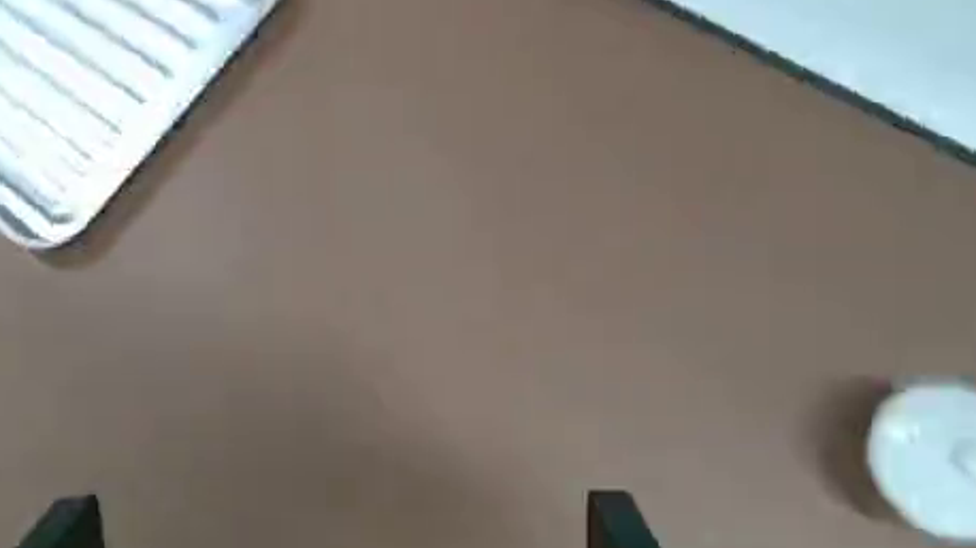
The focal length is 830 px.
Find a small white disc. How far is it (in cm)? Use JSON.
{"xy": [951, 457], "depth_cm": 27.9}
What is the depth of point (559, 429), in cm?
33.9
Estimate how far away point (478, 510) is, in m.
0.333
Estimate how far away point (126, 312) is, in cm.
38.9
